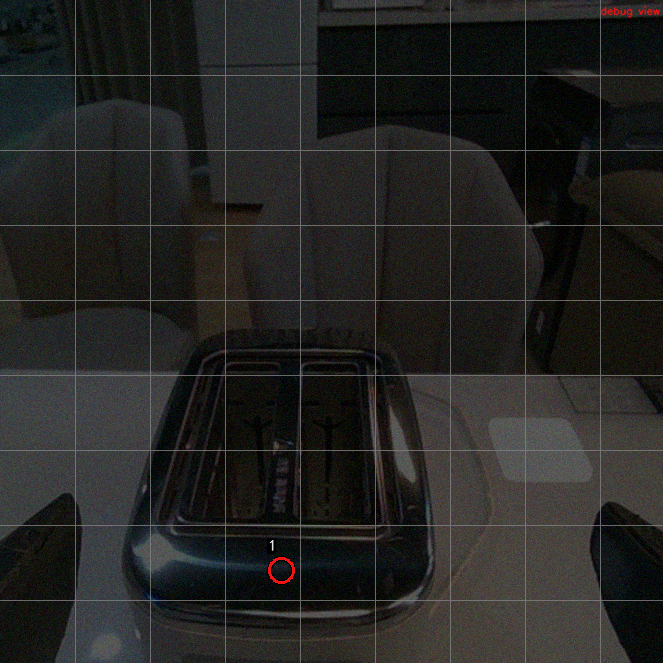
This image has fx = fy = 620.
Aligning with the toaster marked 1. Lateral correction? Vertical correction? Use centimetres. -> 1.0cm to the left, 14.4cm down
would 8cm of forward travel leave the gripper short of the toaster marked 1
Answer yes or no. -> yes
